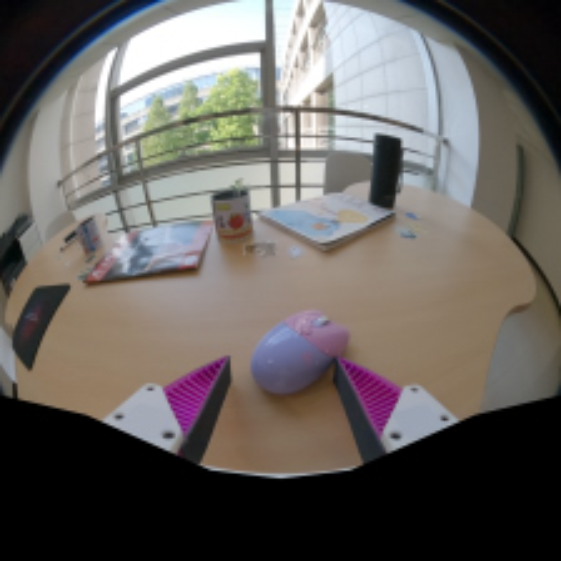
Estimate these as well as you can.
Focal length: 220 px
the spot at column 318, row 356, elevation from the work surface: 4.0 centimetres
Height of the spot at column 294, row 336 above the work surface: 4.7 centimetres
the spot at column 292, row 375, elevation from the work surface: 3.5 centimetres
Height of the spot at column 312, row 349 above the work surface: 4.3 centimetres
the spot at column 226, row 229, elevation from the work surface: 2.9 centimetres
